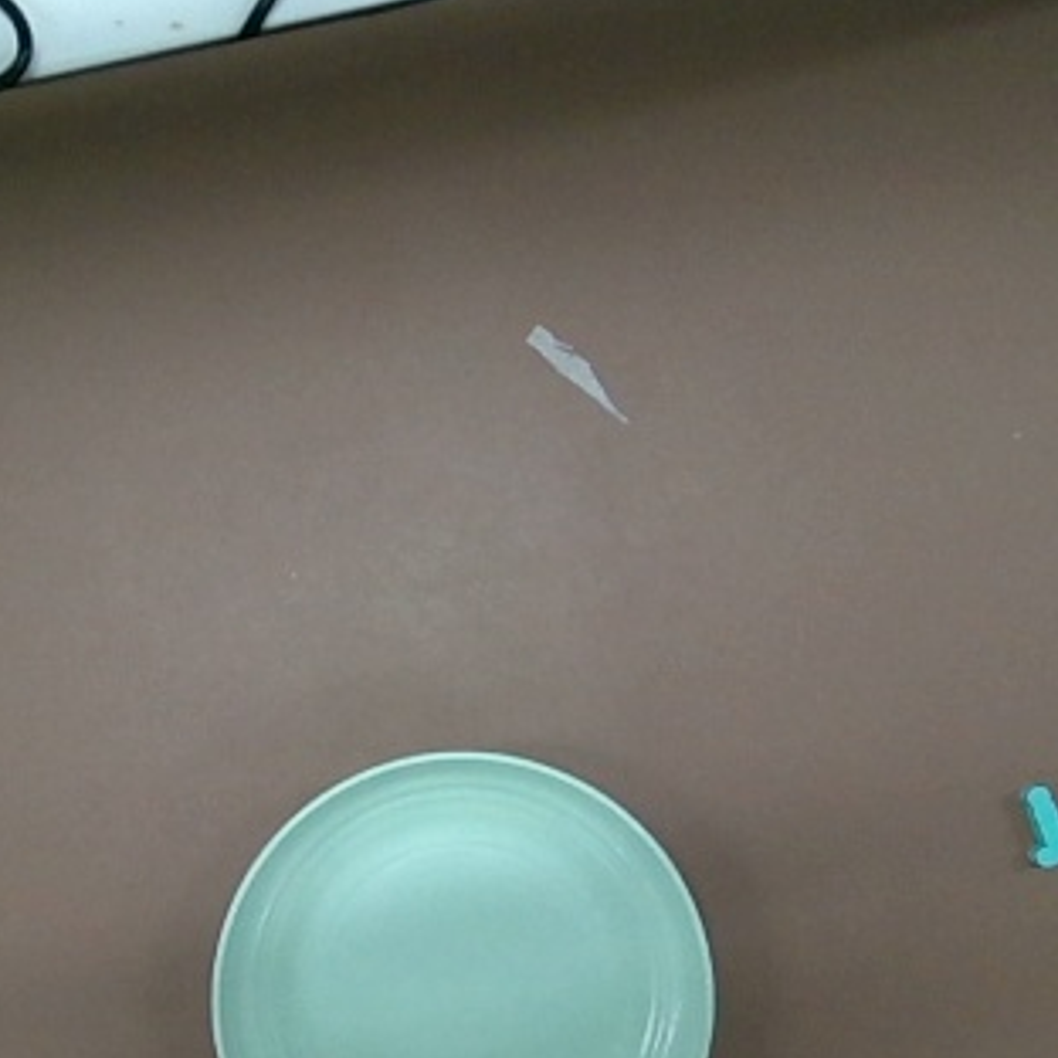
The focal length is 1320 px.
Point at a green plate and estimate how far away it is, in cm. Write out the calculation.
Pixel: (459, 964)
Endpoints: (215, 1002), (710, 1002)
Span in the image = 710 − 215 = 495 px
True span ≈ 19.7 cm
Distance from the camera = focal length × true span ÷ span in the image = 1320 × 19.7 ÷ 495 = 52.5 cm
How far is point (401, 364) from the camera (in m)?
0.545
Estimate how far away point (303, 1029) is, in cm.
53.9
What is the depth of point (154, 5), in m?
0.535
